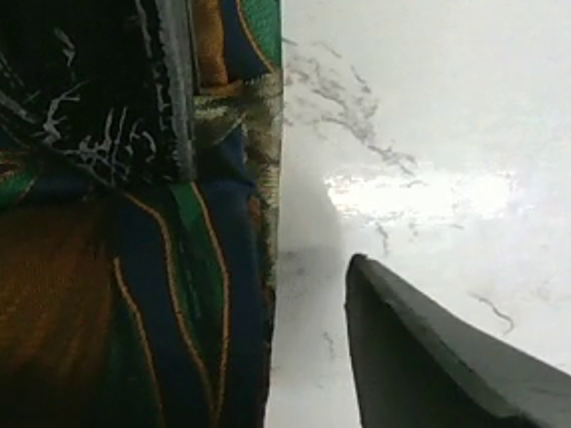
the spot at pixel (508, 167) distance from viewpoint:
16.3 cm
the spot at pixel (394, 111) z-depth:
15.5 cm
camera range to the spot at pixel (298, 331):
16.6 cm
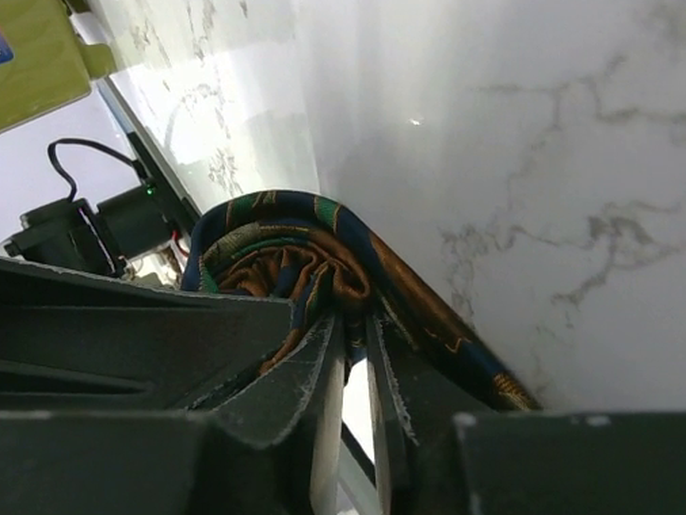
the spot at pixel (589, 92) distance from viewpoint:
5.9 cm
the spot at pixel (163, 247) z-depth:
53.6 cm
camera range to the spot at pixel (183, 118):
28.9 cm
